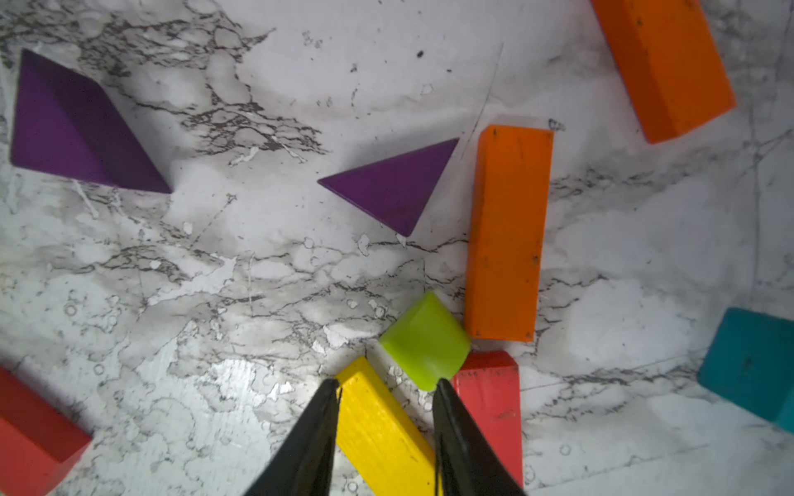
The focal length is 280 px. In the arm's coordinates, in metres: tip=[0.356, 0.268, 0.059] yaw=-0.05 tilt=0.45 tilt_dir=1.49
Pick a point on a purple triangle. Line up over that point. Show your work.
Purple triangle: at (390, 188)
Spot straight below the gripper: (388, 360)
Gap right in the picture: about -0.001 m
Gap up in the picture: about 0.070 m
Picture right, in the arm's axes = (cos(yaw), sin(yaw)) = (cos(-0.05), sin(-0.05)) = (0.999, -0.050)
Picture up, in the arm's axes = (-sin(yaw), cos(yaw)) = (0.050, 0.999)
Move = gap right * picture right + gap up * picture up = -0.001 * (0.999, -0.050) + 0.070 * (0.050, 0.999) = (0.003, 0.070) m
Goal = tip + move = (0.356, 0.268) + (0.003, 0.070) = (0.359, 0.338) m
Length of the move = sqrt(0.003^2 + 0.070^2) = 0.070 m
Lined up before moving (within 0.02 m)? 0.070 >= 0.02, so no
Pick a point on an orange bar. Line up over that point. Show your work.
Orange bar: at (514, 156)
Spot straight below the gripper: (388, 360)
Gap right in the picture: about 0.054 m
Gap up in the picture: about 0.086 m
Picture right, in the arm's axes = (cos(yaw), sin(yaw)) = (cos(-0.05), sin(-0.05)) = (0.999, -0.050)
Picture up, in the arm's axes = (-sin(yaw), cos(yaw)) = (0.050, 0.999)
Move = gap right * picture right + gap up * picture up = 0.054 * (0.999, -0.050) + 0.086 * (0.050, 0.999) = (0.058, 0.083) m
Goal = tip + move = (0.356, 0.268) + (0.058, 0.083) = (0.414, 0.351) m
Length of the move = sqrt(0.058^2 + 0.083^2) = 0.101 m
Lined up before moving (within 0.02 m)? 0.101 >= 0.02, so no
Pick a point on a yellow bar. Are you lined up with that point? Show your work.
Yellow bar: at (387, 450)
Spot straight below the gripper: (388, 360)
Gap right in the picture: about 0.000 m
Gap up in the picture: about -0.040 m
Picture right, in the arm's axes = (cos(yaw), sin(yaw)) = (cos(-0.05), sin(-0.05)) = (0.999, -0.050)
Picture up, in the arm's axes = (-sin(yaw), cos(yaw)) = (0.050, 0.999)
Move = gap right * picture right + gap up * picture up = 0.000 * (0.999, -0.050) + (-0.040) * (0.050, 0.999) = (-0.002, -0.040) m
Goal = tip + move = (0.356, 0.268) + (-0.002, -0.040) = (0.354, 0.228) m
Length of the move = sqrt((-0.002)^2 + (-0.040)^2) = 0.040 m
Lined up (within 0.02 m)? 0.040 >= 0.02, so no
